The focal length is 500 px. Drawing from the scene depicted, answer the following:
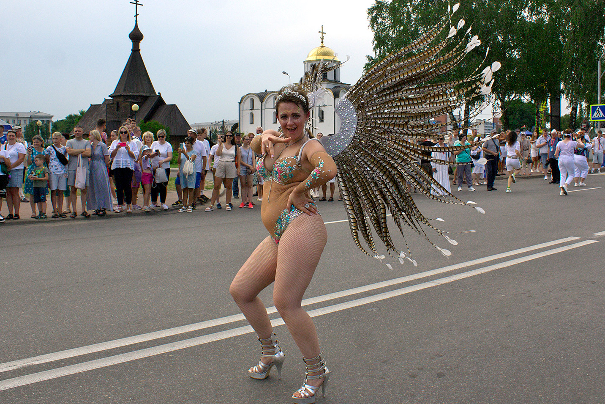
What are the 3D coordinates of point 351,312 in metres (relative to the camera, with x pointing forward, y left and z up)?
(4.14, -0.41, -0.92)

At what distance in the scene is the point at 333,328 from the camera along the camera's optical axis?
3.81 m

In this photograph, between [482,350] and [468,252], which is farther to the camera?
[468,252]

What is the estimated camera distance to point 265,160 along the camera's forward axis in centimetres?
297

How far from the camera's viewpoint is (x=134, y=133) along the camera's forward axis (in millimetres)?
12592

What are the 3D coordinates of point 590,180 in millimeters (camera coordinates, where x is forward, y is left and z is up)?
(17805, -10262, 752)

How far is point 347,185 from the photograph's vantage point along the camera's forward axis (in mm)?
3045

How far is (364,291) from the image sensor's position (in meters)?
4.69

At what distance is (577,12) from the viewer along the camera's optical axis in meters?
29.9

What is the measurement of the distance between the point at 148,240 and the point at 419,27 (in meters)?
32.6

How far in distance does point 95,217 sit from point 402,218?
8.81 meters

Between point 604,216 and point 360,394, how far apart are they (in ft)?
27.7

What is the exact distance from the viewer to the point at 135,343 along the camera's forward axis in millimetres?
3543

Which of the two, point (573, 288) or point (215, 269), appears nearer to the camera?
point (573, 288)

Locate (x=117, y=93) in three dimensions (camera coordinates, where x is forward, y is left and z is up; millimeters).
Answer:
(60511, 22637, 13215)

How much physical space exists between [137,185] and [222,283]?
7.05 meters

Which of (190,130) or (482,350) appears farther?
(190,130)

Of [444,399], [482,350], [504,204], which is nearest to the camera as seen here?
[444,399]

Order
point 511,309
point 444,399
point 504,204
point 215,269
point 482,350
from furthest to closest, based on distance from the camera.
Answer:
point 504,204, point 215,269, point 511,309, point 482,350, point 444,399

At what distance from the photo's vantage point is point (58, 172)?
1003 centimetres

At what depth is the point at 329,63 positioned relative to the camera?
3.26 metres

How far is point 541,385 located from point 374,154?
5.54 feet

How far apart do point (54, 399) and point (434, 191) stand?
2.53 m
